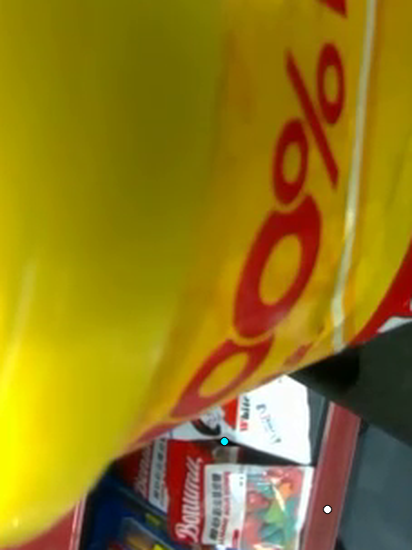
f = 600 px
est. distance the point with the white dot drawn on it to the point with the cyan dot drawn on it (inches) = 5.3
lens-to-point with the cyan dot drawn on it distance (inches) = 28.0
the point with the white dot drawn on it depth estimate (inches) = 27.5
